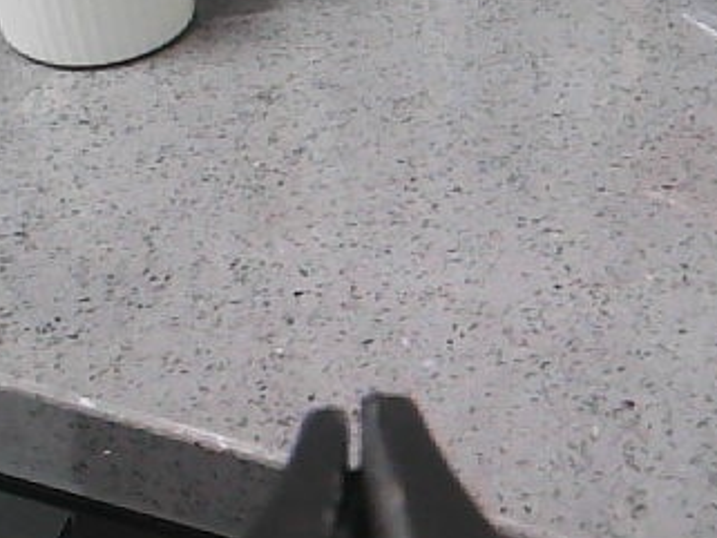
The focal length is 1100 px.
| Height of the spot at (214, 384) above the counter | 0.0cm |
